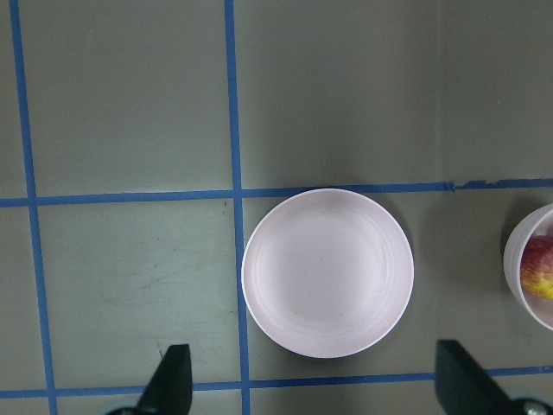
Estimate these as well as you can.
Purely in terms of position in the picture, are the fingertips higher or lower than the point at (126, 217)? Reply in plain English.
The fingertips are lower in the picture.
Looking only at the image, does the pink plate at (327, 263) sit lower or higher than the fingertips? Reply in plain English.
The pink plate at (327, 263) is higher in the image.
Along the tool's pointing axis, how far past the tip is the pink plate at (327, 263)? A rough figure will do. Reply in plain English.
32cm from the fingertips.
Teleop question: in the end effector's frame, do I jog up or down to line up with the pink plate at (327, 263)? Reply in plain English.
The gripper should go down.
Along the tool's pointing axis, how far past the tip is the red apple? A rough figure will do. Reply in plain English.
27cm from the fingertips.
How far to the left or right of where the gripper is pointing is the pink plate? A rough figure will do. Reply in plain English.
5cm right, approximately.
